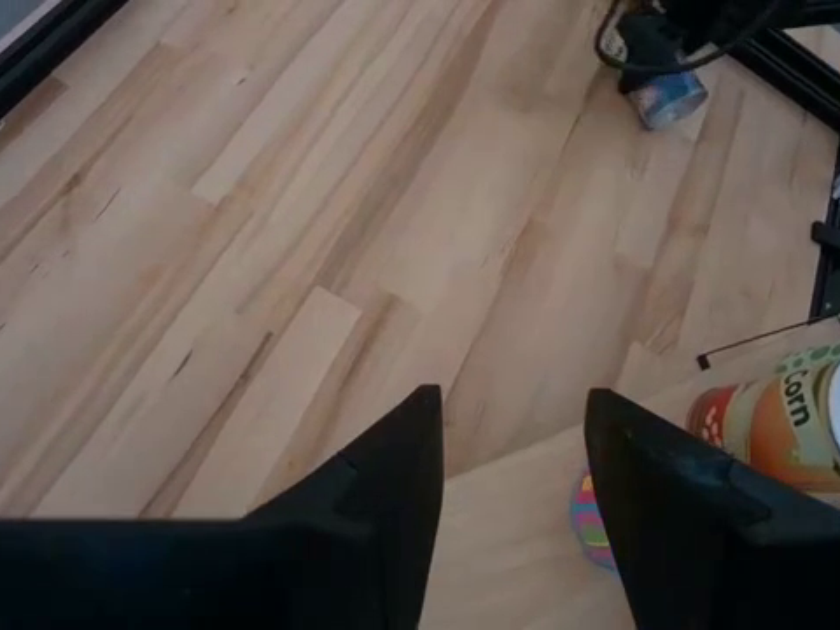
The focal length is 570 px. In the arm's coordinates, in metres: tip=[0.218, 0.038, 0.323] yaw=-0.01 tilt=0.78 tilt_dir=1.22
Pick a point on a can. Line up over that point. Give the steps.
Can: pixel (823, 426)
Where the gripper would land: (341, 510)
Gap right in the picture ≈ 0.201 m
Gap up in the picture ≈ 0.030 m
Picture right, in the arm's axes = (cos(yaw), sin(yaw)) = (cos(-0.01), sin(-0.01)) = (1.000, -0.010)
Picture up, in the arm's axes = (-sin(yaw), cos(yaw)) = (0.010, 1.000)
Move = gap right × picture right + gap up × picture up = 0.201 × (1.000, -0.010) + 0.030 × (0.010, 1.000) = (0.201, 0.028) m
Target = tip + move = (0.218, 0.038) + (0.201, 0.028) = (0.419, 0.066) m
Distance to move = √(0.201² + 0.028²) = 0.203 m
Lined up already (within 0.02 m)? 0.203 ≥ 0.02, so no
